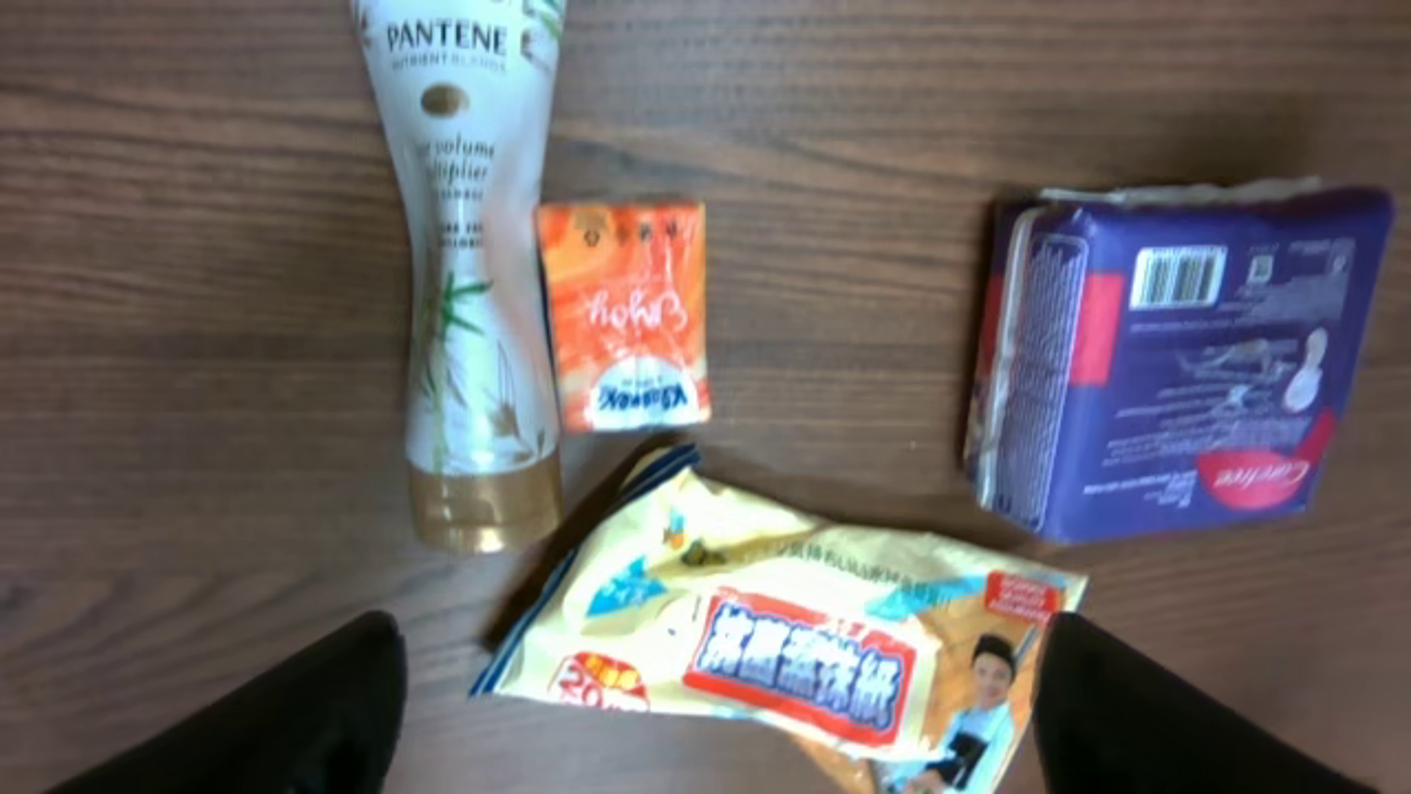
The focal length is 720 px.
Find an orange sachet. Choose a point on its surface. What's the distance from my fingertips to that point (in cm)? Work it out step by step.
Where the fingertips would meet: pixel (701, 652), depth ≈ 9.5 cm
Orange sachet: pixel (629, 314), depth ≈ 22.5 cm
Forward = object depth - fingertip depth = 22.5 - 9.5 = 13.0 cm
Right of the fingertips ≈ -2.4 cm
Down from the fingertips ≈ -6.0 cm
Total distance = √(forward² + right² + down²) = √(13.0² + (-2.4)² + (-6.0)²) = 14.5 cm
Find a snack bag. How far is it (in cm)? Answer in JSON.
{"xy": [794, 629], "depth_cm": 27.4}
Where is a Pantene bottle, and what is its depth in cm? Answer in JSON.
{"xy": [468, 290], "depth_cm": 18.9}
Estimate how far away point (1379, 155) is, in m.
0.296
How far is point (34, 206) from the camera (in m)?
0.209
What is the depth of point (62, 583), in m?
0.249
